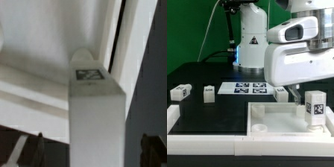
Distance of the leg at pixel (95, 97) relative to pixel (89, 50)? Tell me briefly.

Straight-line distance, pixel (89, 50) to the leg at pixel (95, 97): 10 cm.

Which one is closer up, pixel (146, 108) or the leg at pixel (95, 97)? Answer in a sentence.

Of pixel (146, 108) and the leg at pixel (95, 97), the lower depth value goes to the leg at pixel (95, 97).

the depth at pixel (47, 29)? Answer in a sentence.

As far as I can tell, pixel (47, 29) is 14 cm from the camera.

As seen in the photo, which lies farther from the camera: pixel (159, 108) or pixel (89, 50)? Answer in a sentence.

Ranking pixel (159, 108) and pixel (89, 50) by depth, the farther comes out as pixel (159, 108).

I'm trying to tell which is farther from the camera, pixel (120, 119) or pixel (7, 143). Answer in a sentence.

Of pixel (120, 119) and pixel (7, 143), the more distant from the viewpoint is pixel (7, 143).

